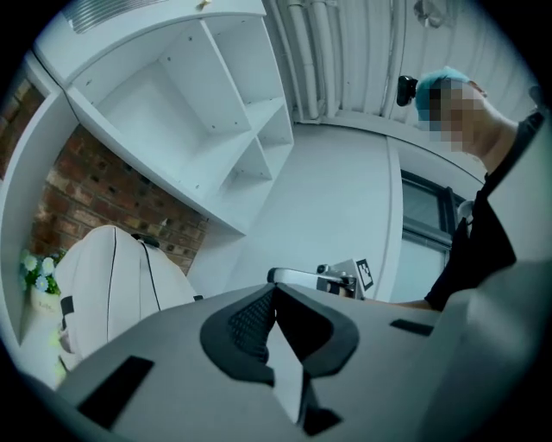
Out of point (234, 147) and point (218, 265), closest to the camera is point (234, 147).
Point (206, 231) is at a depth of 734mm.
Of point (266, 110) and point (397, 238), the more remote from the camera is point (397, 238).
